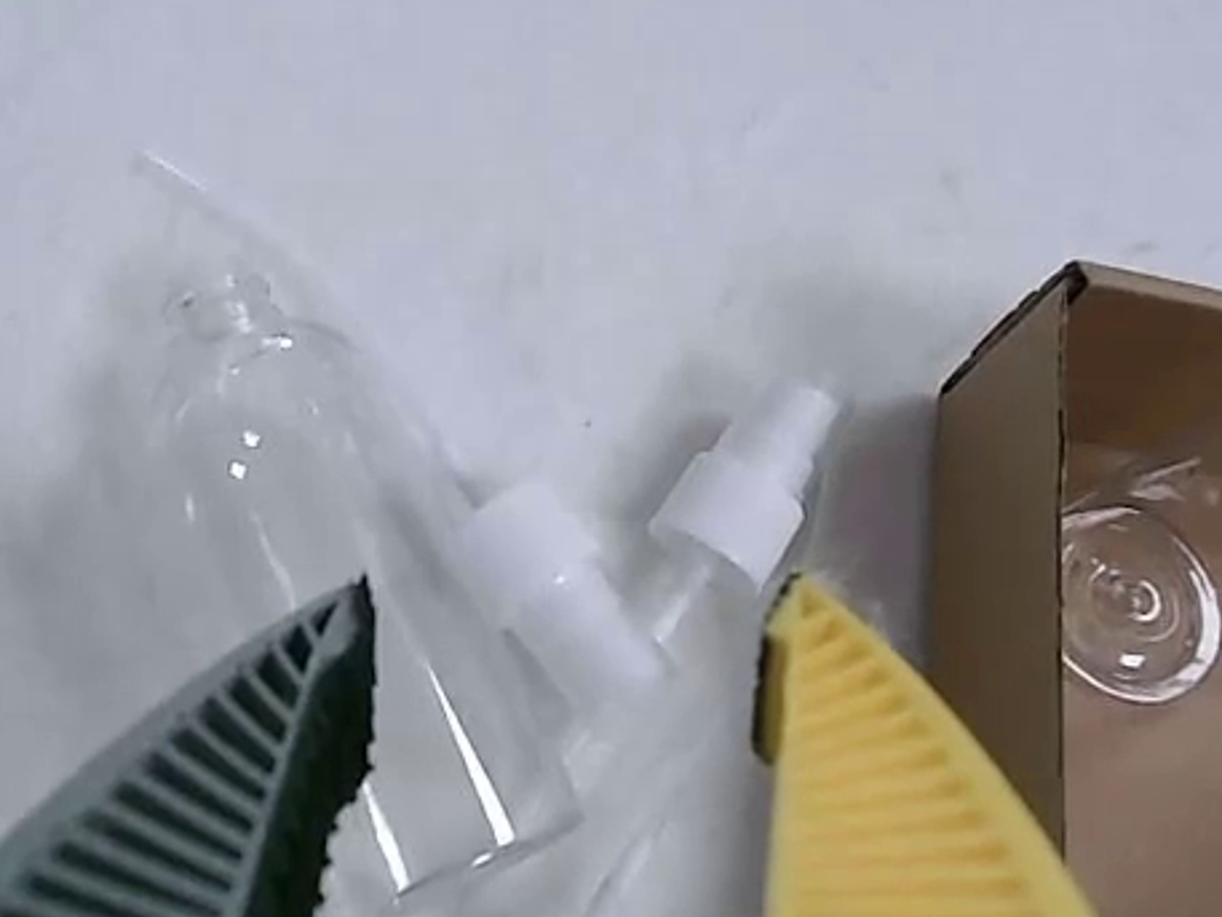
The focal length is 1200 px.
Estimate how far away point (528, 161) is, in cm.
26.4
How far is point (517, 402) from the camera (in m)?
0.240
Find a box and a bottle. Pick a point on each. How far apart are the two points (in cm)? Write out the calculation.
Box: at (1177, 806), depth ≈ 21.7 cm
Bottle: at (311, 485), depth ≈ 22.7 cm
Offset in the image plane ≈ 16.7 cm
Depth offset = 22.7 − 21.7 = 1.0 cm
Distance = √(offset in the image plane² + depth offset²) = √(16.7² + 1.0²) = 16.7 cm
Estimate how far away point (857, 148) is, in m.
0.277
